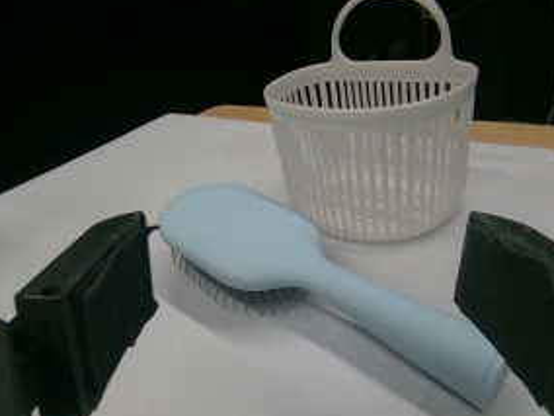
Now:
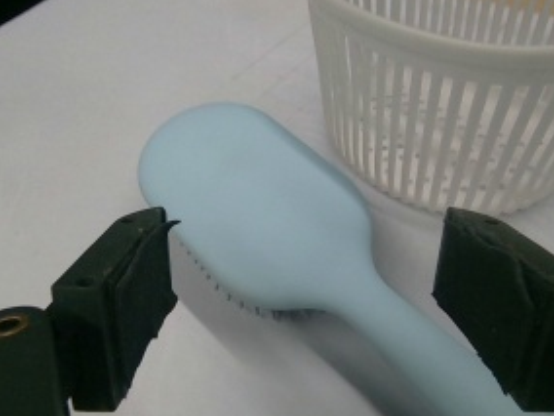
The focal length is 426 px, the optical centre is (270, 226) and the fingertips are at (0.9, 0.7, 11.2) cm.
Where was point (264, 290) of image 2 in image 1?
[250, 272]
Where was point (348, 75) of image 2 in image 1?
[302, 151]
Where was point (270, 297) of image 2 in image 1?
[251, 281]
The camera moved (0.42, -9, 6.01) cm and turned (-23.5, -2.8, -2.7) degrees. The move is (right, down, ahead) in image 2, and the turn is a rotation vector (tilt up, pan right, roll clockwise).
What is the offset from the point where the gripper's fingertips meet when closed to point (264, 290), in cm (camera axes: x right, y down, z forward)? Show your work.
In image 1: (250, 272)
Lens distortion: small
With the camera's turn undone = (250, 272) rotated by (23.5, 2.8, 2.7) degrees = (273, 93)
Disparity in y = 93 - 290 = -197 px
Pixels from centre = 93 - 226 = -133 px
Depth = (focal length * move down - pixels from centre * move ahead) / disparity = (426 * (-9) - (-133) * 6.01) / (-197) = (-3834 - (-799.33)) / (-197) = -3034.67 / (-197) = 15.4 cm
Right of the camera = (x - centre x) * depth / focal length = (264 - 270) * 15.4 / 426 = -0.2 cm
Down from the camera = (y - centre y) * depth / focal length = (290 - 226) * 15.4 / 426 = 2.3 cm
From the fingertips = (right, down, depth) - fingertips = (-0.2, 2.3, 15.4) - (0.9, 0.7, 11.2) = (-1.1, 1.6, 4.2) cm
Between the fingers? no
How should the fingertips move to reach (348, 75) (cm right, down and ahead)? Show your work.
In image 1: (302, 151)
Lens distortion: small
With the camera's turn undone = (302, 151) rotated by (23.5, 2.8, 2.7) degrees = (340, -54)
Disparity in y = -54 - 75 = -129 px
Pixels from centre = -54 - 226 = -280 px
Depth = (focal length * move down - pixels from centre * move ahead) / disparity = (426 * (-9) - (-280) * 6.01) / (-129) = (-3834 - (-1682.8)) / (-129) = -2151.2 / (-129) = 16.7 cm
Right of the camera = (x - centre x) * depth / focal length = (348 - 270) * 16.7 / 426 = 3.1 cm
Down from the camera = (y - centre y) * depth / focal length = (75 - 226) * 16.7 / 426 = -5.9 cm
From the fingertips = (right, down, depth) - fingertips = (3.1, -5.9, 16.7) - (0.9, 0.7, 11.2) = (2.2, -6.6, 5.5) cm
Between the fingers? no
